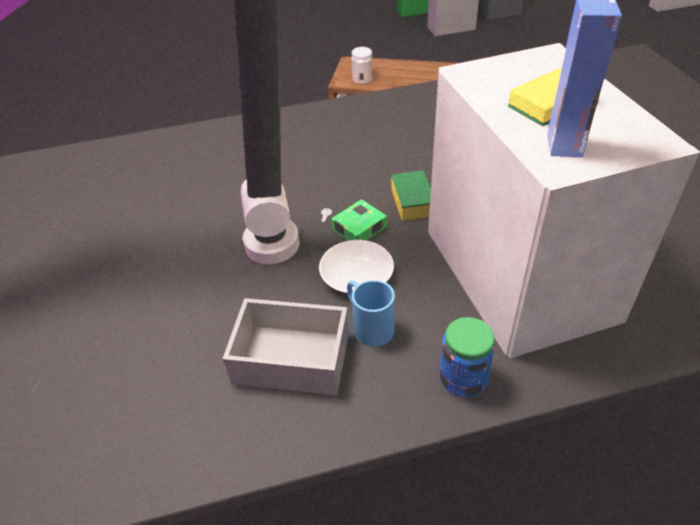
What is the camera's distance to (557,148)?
0.756m

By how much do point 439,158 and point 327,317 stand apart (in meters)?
0.324

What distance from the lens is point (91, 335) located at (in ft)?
3.362

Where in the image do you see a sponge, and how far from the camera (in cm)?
(411, 194), 119.1 cm

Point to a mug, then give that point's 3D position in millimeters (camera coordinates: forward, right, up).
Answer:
(372,321), at (938, 34, -91)

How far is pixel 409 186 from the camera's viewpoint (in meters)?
1.209

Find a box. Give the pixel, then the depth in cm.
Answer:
(359, 222), 115.4 cm

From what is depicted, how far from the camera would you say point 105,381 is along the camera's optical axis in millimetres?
958

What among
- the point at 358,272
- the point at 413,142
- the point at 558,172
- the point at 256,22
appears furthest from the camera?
the point at 413,142

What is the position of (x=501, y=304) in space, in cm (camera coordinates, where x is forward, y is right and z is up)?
(92.7, 23.1, -6.5)

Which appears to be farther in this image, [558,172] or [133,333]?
[133,333]

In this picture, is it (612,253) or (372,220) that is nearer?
(612,253)

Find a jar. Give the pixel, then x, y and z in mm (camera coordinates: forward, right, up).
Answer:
[466, 357], at (840, 161, -131)

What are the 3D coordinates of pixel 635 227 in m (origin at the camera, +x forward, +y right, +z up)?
(0.825, 0.387, 0.047)

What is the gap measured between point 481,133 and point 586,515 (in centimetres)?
102.8

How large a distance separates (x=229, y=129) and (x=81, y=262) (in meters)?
0.488

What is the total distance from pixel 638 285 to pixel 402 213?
0.442 m

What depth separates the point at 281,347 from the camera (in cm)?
98.6

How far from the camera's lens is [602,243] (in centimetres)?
82.5

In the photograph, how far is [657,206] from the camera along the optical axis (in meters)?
0.807

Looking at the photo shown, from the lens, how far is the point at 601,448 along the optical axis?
5.038 ft
